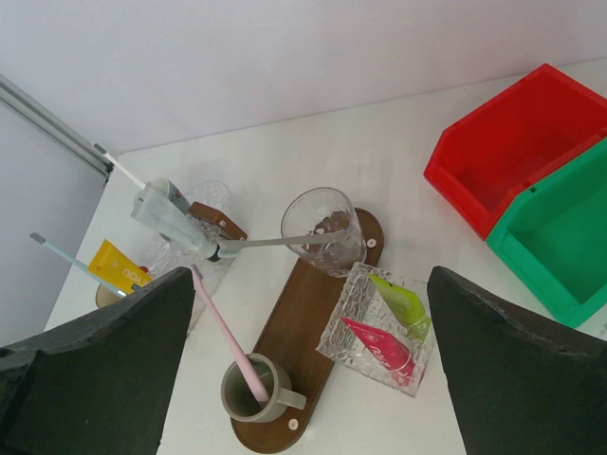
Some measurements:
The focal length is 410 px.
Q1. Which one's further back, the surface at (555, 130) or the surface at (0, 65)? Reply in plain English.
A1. The surface at (0, 65) is further.

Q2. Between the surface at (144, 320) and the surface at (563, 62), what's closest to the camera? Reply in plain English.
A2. The surface at (144, 320), it seems.

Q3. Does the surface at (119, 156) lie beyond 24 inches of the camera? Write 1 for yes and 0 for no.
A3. 1

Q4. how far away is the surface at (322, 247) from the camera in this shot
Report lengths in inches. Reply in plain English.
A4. The depth is 18.3 inches.

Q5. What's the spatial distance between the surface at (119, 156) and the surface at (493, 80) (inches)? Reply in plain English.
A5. About 29.0 inches.

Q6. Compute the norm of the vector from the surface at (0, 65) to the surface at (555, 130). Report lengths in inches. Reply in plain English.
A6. Roughly 34.2 inches in a straight line.

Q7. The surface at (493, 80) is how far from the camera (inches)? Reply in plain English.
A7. 22.6 inches or so.

